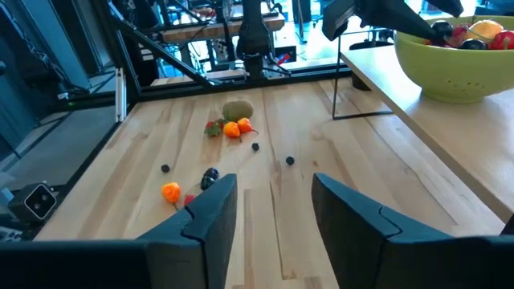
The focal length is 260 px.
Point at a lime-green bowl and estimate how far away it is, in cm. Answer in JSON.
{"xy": [459, 75], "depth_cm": 24.7}
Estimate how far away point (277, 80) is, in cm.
75.9
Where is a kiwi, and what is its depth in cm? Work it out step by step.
Position in the image: (238, 108)
Edges: (222, 111), (253, 111)
Apparent span = 253 - 222 = 31 px
True span ≈ 6.9 cm
Depth = focal length * true span / apparent span = 260 * 6.9 / 31 = 57.9 cm
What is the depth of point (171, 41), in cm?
159.2
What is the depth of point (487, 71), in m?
0.233
